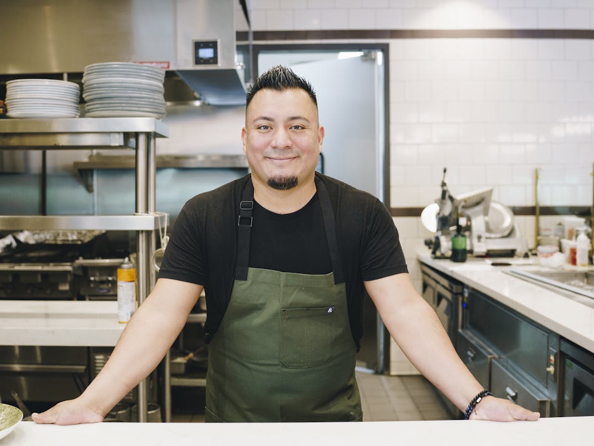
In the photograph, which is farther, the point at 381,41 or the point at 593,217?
the point at 381,41

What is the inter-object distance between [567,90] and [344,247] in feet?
11.0

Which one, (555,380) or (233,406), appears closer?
(233,406)

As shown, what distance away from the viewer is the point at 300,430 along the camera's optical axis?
40.5 inches

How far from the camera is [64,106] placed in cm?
203

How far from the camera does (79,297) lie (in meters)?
3.32

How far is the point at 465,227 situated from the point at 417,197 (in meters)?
0.69

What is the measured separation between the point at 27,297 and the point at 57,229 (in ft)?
5.44

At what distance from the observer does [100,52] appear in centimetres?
320

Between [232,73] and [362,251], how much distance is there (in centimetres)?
181

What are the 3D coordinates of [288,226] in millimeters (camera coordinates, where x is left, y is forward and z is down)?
(28, 1612, 10)

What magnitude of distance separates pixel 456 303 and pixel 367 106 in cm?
191

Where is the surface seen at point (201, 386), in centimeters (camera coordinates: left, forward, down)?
(61, 326, 104)

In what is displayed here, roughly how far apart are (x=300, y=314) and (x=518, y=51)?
3448 mm

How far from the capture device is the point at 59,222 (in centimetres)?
190

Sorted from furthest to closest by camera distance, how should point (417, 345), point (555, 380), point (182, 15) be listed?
1. point (182, 15)
2. point (555, 380)
3. point (417, 345)

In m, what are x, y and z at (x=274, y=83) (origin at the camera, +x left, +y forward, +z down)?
(0.07, 1.53, -0.41)

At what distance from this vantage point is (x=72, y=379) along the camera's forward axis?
3.26m

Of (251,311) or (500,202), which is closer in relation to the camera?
(251,311)

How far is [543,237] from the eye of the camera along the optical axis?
12.9 ft

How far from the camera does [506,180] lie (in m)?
4.11

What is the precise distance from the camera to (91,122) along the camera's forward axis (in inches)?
76.2

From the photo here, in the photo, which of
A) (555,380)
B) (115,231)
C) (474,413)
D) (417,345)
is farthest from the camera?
(115,231)
